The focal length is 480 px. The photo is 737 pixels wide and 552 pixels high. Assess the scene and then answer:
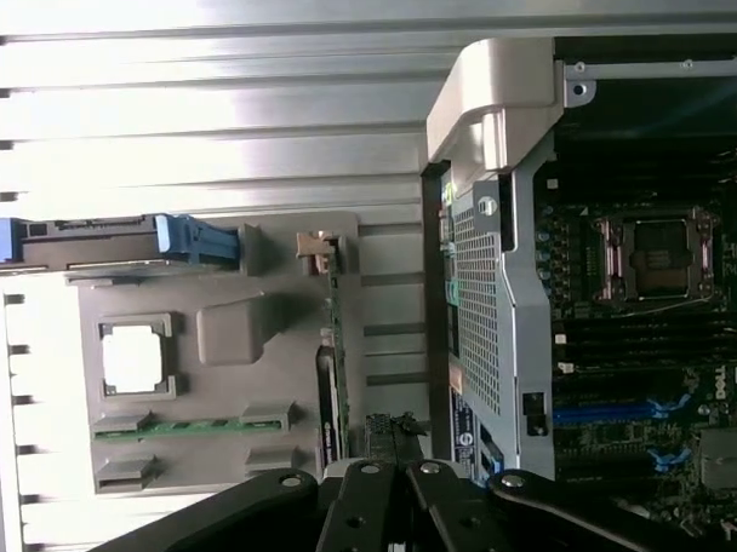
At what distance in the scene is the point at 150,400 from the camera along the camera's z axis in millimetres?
356

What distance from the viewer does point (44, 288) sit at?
0.37m

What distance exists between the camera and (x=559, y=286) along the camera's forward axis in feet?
1.19

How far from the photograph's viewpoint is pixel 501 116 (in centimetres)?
21.4

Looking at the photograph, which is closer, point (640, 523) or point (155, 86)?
point (640, 523)

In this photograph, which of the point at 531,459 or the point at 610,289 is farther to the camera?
the point at 610,289

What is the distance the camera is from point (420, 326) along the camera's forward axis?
380 mm

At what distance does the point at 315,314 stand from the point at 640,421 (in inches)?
10.52

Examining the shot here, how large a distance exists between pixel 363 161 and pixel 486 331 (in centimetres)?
18.3

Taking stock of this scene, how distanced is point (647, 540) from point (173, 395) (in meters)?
0.34

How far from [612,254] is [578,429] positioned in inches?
5.39

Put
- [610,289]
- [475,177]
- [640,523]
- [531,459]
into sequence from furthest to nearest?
[610,289] → [475,177] → [531,459] → [640,523]

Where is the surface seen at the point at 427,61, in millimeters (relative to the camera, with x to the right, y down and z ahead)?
(46, -169, 377)

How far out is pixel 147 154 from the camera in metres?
0.37

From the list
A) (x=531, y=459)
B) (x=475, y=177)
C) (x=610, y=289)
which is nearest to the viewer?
(x=531, y=459)

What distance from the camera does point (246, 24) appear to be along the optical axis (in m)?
0.38

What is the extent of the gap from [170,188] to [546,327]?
0.984ft

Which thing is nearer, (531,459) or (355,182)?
(531,459)

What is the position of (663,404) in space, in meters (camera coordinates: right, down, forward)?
(0.222, 0.097, 0.353)

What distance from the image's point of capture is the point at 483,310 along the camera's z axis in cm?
26.4

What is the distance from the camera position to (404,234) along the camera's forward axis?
379mm

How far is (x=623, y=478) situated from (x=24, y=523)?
47.9 centimetres

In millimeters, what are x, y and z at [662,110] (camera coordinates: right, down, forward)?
(179, -101, 289)
